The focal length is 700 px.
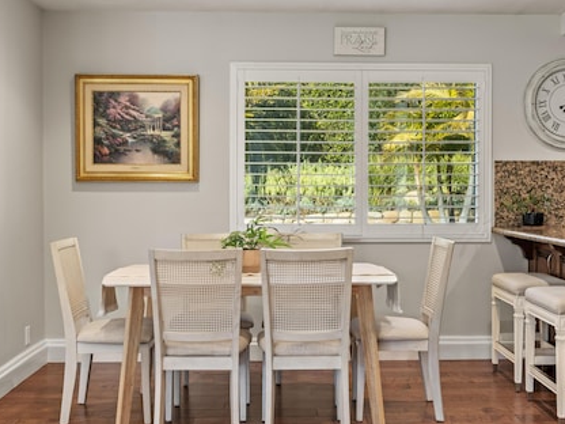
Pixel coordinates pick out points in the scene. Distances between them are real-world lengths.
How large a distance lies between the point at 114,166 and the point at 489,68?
279 cm

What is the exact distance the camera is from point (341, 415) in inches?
132

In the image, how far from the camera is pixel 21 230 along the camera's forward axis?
4643 millimetres

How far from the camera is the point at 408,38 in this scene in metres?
5.06

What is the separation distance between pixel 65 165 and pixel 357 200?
2.11 metres

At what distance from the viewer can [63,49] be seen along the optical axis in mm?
5032

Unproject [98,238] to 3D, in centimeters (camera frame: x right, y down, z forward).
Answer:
(-132, 19, 509)

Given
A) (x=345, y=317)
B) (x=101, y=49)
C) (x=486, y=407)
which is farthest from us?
(x=101, y=49)

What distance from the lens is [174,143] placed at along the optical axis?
5.04m

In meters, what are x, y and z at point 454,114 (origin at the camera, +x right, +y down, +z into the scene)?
(1.25, -0.70, 5.06)

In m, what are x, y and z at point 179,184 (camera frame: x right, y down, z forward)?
(-0.74, -0.20, 5.07)

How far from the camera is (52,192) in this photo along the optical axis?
506 cm

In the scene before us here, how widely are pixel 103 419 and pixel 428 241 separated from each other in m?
2.54

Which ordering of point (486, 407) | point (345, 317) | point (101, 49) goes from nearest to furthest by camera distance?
1. point (345, 317)
2. point (486, 407)
3. point (101, 49)

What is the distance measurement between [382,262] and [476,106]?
4.34 ft

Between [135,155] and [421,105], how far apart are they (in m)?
2.09

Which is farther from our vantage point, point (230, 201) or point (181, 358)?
point (230, 201)

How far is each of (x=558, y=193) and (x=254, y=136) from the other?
2.25 metres

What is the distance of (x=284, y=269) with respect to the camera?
3.25 m

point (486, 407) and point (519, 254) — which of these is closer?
point (486, 407)

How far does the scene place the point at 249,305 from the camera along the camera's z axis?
510 cm

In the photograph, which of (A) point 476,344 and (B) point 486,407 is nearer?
(B) point 486,407

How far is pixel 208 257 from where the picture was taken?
10.5 feet
